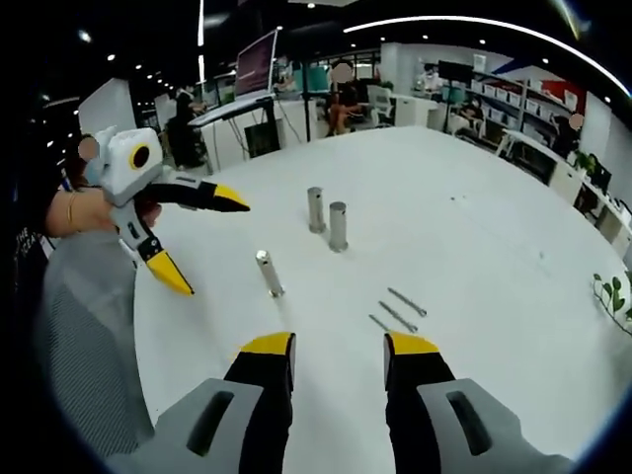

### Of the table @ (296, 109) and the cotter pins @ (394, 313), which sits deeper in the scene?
The table

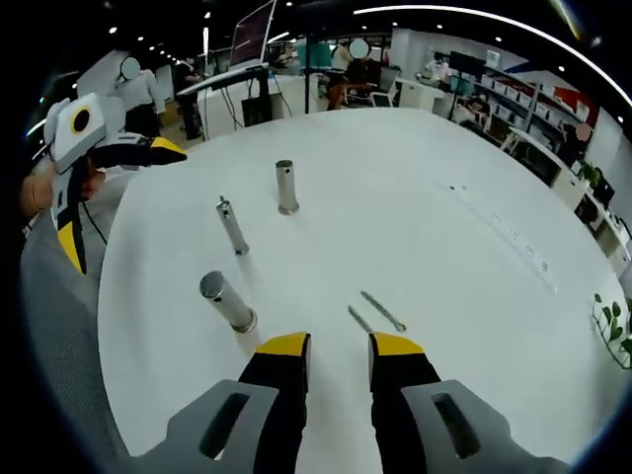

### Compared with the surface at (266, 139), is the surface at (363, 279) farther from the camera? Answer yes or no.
No

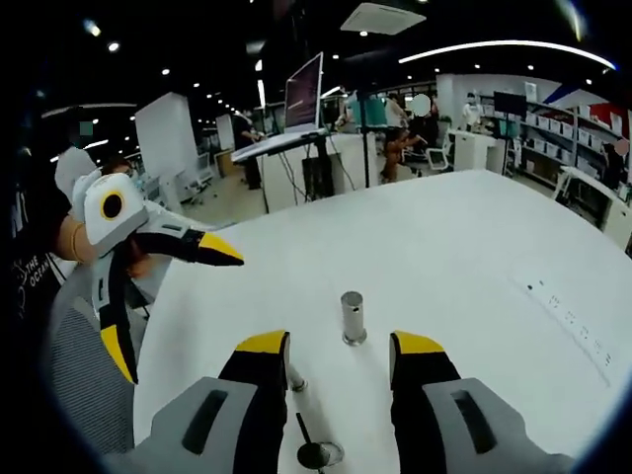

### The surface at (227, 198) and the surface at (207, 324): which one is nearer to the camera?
The surface at (207, 324)

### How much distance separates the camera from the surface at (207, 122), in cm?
About 362.8 cm

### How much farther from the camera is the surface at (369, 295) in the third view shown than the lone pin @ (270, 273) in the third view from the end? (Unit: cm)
6.0 cm

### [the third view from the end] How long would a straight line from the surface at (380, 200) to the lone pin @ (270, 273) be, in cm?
About 24.0 cm

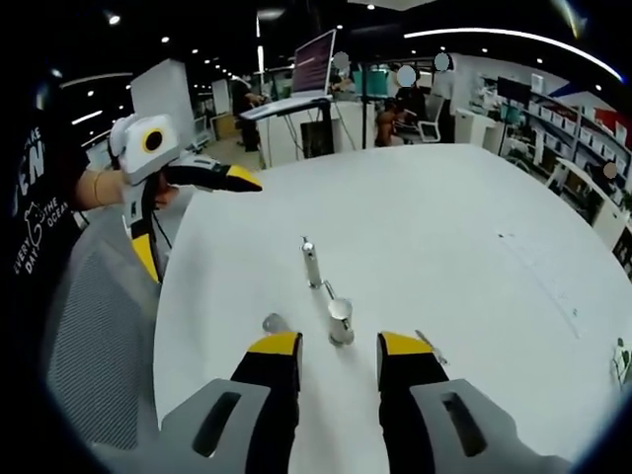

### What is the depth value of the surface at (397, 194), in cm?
About 40.5 cm

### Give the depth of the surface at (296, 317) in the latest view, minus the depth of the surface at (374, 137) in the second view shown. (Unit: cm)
-21.6 cm

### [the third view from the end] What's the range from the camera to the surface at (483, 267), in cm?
About 20.5 cm

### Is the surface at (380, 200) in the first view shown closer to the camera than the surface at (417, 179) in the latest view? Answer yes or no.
Yes

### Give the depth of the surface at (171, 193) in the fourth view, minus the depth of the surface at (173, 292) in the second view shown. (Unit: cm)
4.1 cm

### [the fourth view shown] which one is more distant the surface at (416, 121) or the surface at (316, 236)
The surface at (416, 121)

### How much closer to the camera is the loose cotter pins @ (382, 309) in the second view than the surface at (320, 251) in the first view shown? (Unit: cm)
10.1 cm

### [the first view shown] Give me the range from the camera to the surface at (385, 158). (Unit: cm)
About 50.9 cm

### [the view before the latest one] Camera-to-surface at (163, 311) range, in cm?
About 26.0 cm

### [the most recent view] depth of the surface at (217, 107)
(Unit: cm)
About 363.2 cm

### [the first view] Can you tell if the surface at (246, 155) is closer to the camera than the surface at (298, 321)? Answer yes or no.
No

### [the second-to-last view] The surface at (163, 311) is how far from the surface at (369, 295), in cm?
About 33.9 cm

